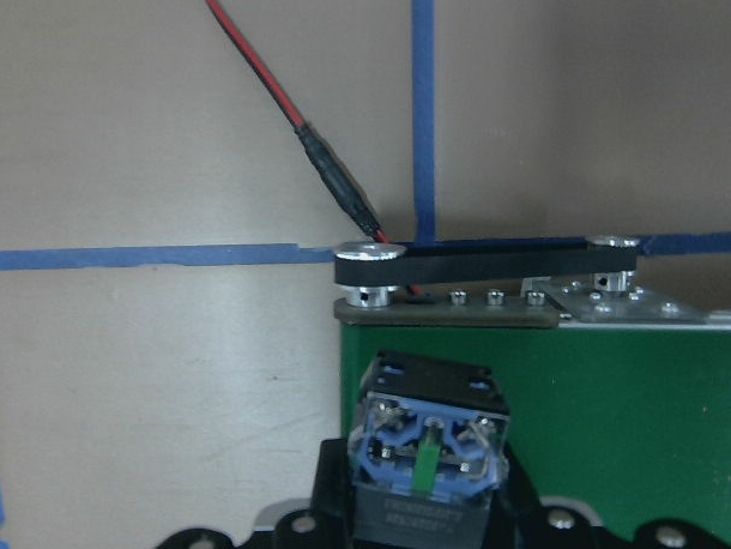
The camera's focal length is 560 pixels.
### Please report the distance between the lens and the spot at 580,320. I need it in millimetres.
201 millimetres.

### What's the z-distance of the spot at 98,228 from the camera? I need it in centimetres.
27.6 centimetres.

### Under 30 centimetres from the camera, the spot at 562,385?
Yes.

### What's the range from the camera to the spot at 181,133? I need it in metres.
0.265 metres.

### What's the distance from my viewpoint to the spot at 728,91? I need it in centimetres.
25.0 centimetres.

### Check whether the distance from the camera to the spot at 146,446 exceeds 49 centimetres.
No.

